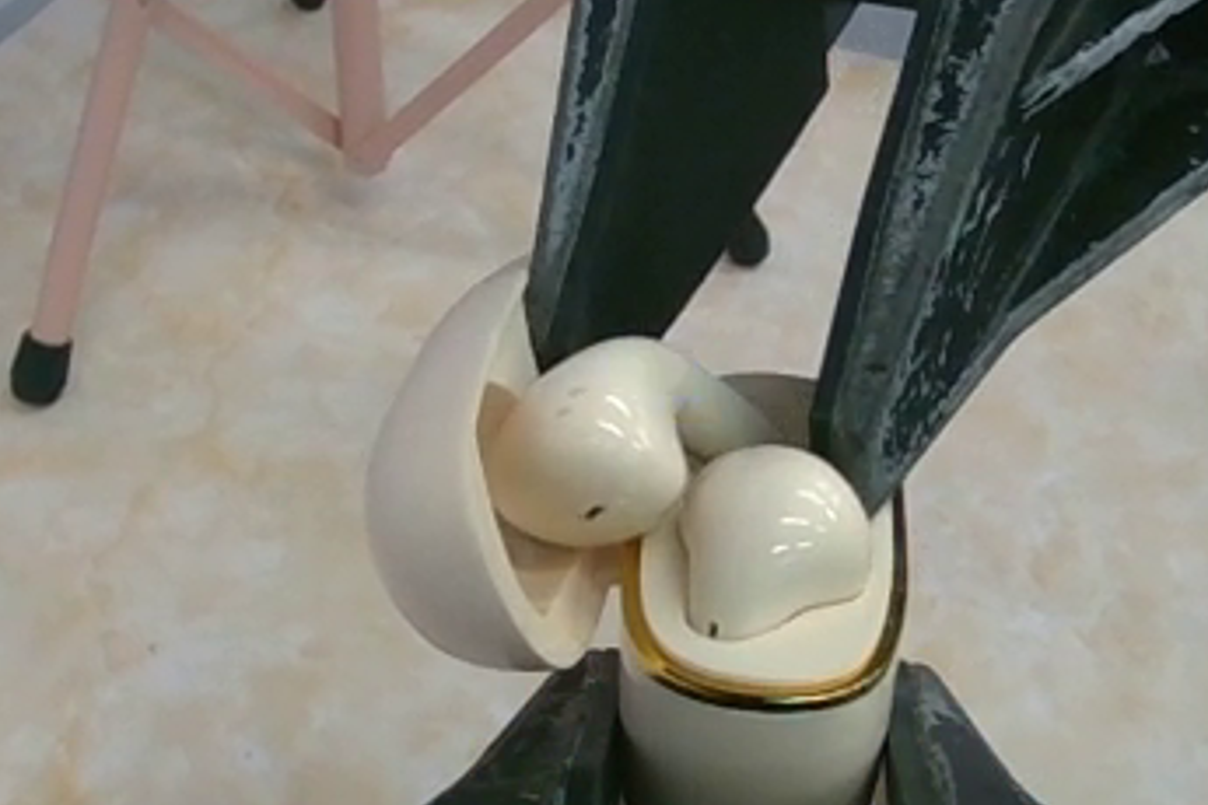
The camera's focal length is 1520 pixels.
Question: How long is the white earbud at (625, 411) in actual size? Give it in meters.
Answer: 0.020m

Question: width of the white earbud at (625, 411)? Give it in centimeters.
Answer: 1.4cm

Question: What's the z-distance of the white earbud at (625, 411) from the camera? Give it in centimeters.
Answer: 11.9cm

